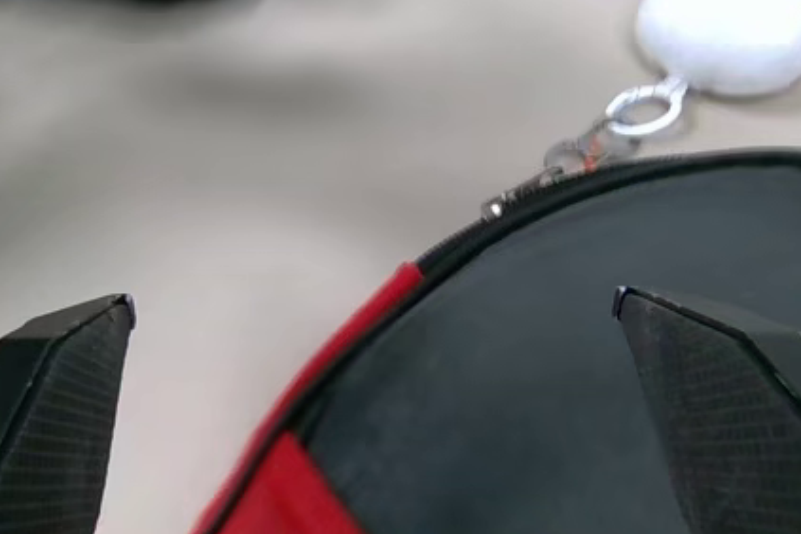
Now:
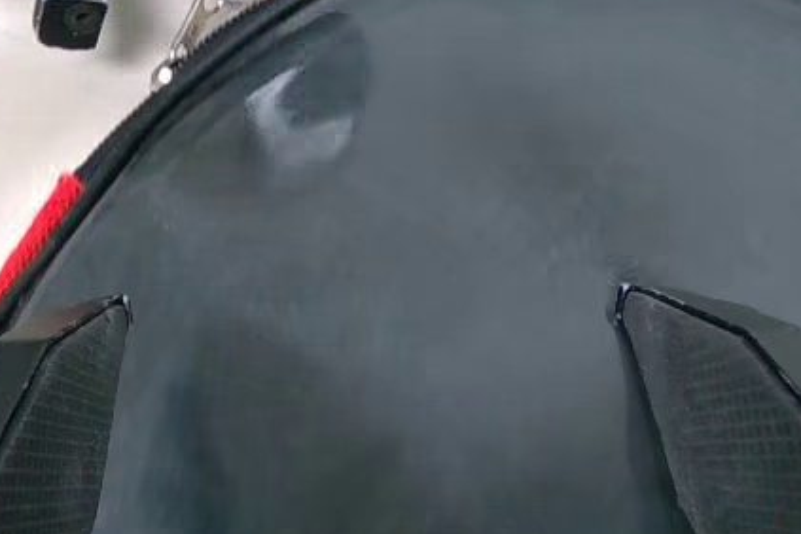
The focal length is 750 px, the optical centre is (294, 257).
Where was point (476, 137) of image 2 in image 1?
hidden
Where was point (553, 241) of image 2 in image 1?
hidden
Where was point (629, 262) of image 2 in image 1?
hidden
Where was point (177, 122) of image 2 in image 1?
[468, 272]
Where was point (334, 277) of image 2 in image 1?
[565, 419]
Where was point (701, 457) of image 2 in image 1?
on the gripper
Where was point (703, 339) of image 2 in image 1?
on the gripper
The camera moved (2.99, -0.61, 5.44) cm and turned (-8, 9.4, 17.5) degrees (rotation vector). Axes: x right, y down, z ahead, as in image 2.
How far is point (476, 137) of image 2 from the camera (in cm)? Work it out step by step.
Match in image 1: hidden, so can't triangulate
Depth ≈ 12.4 cm
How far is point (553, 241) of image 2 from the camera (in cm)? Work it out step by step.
Match in image 1: hidden, so can't triangulate
Depth ≈ 11.3 cm
